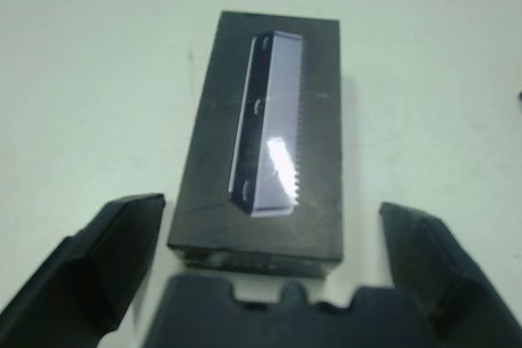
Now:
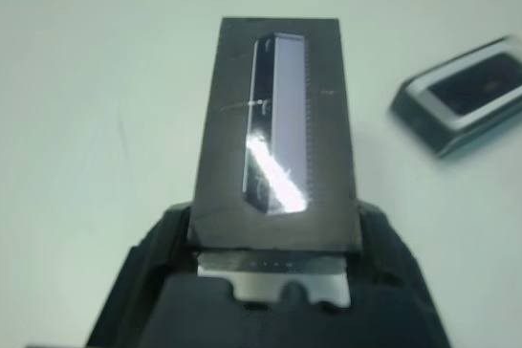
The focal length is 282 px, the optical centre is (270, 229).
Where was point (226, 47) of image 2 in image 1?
moved
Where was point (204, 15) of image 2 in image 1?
out of view
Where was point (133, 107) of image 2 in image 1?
[206, 29]
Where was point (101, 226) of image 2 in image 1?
[149, 166]
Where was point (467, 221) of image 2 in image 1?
out of view
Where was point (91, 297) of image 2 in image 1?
hidden
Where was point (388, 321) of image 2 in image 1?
on the gripper
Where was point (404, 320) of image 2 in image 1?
on the gripper
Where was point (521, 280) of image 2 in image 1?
out of view
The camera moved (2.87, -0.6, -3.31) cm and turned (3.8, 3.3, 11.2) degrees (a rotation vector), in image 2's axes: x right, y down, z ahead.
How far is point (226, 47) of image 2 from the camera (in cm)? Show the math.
Same point in image 1: it moved, so can't triangulate
Depth ≈ 11.5 cm
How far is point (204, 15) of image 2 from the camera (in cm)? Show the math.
Same point in image 1: out of view, so can't triangulate
Depth ≈ 22.4 cm
